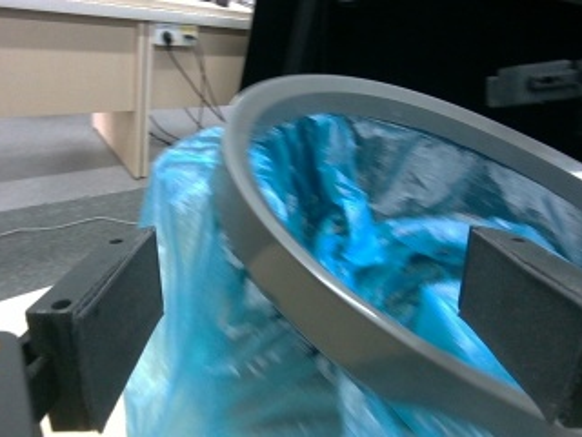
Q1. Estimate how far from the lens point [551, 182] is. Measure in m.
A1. It's 0.274 m away.

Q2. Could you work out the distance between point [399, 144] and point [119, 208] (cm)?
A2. Close to 147.7 cm.

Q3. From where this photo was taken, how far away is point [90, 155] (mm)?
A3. Estimated at 1819 mm.

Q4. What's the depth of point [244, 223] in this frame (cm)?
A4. 13.1 cm, roughly.

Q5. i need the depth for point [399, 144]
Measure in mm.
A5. Point [399, 144] sits about 294 mm away.

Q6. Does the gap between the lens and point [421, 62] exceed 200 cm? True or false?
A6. false

